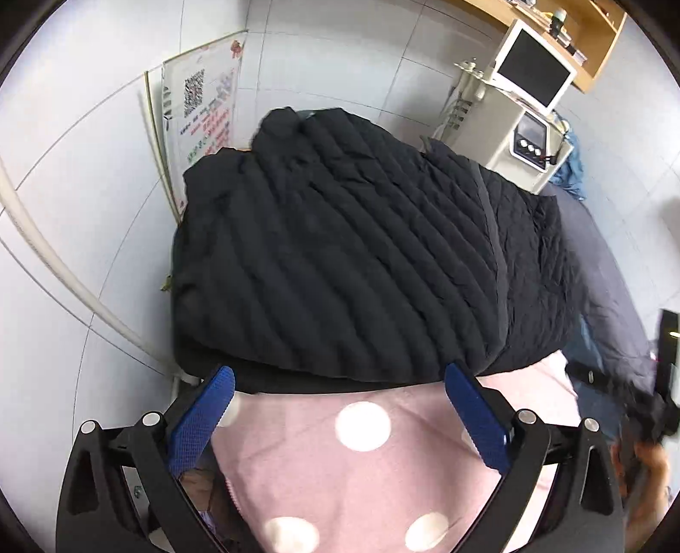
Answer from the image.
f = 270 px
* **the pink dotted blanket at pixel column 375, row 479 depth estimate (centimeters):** 27.1
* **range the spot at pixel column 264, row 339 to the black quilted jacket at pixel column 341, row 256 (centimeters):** 8.6
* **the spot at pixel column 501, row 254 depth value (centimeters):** 25.2
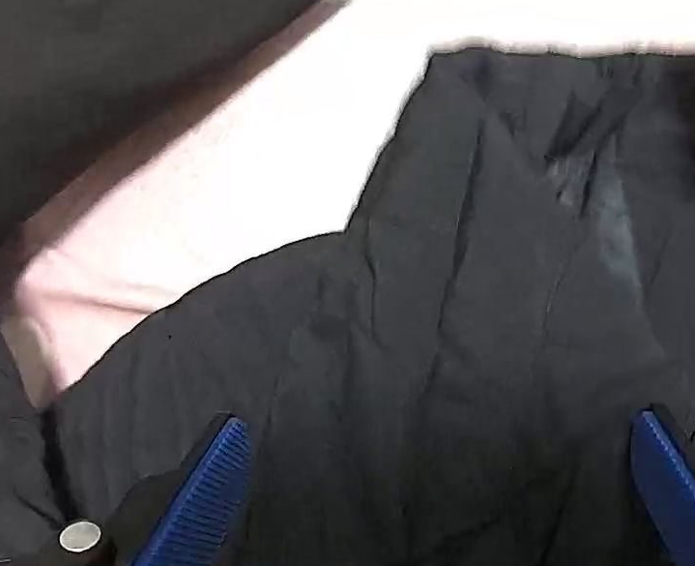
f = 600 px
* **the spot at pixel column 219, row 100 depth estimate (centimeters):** 28.7
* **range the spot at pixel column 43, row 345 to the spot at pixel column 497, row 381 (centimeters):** 24.3
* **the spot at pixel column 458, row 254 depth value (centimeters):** 16.8
